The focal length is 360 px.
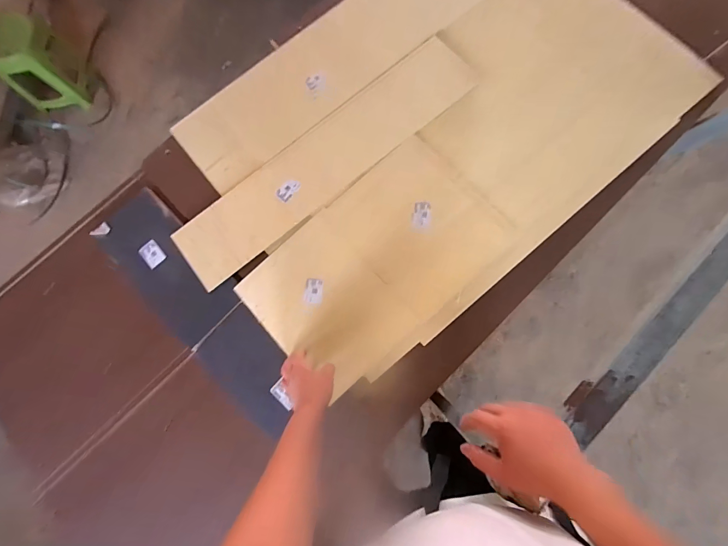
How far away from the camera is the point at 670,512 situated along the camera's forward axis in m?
1.16

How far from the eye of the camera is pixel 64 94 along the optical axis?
6.401 feet

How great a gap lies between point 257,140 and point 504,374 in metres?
1.18

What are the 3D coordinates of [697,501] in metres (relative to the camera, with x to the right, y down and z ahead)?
(1.124, 0.771, 1.174)

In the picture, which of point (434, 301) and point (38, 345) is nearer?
point (434, 301)

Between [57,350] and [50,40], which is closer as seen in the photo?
[57,350]

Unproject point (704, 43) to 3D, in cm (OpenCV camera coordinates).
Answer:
(87.3, -58.7, 89.4)

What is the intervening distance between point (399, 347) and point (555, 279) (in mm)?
1027

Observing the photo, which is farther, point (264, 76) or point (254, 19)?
point (254, 19)

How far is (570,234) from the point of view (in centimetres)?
78.2

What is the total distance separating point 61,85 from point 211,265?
1.96m

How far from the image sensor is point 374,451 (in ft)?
2.43

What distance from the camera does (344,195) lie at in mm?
827

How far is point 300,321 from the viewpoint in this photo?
0.77m

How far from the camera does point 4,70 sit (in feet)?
5.80

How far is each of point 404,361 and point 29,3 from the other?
2.67 metres

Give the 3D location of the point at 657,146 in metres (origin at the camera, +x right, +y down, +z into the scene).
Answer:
(0.680, -0.294, 0.811)

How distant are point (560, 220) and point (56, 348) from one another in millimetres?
1197

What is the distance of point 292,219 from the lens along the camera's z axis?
0.82 m

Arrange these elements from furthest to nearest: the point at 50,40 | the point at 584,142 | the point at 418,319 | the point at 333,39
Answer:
the point at 50,40, the point at 333,39, the point at 584,142, the point at 418,319

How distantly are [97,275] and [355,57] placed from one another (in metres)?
0.83

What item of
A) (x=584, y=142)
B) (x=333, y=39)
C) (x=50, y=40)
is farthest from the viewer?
(x=50, y=40)

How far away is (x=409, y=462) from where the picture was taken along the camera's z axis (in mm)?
1239
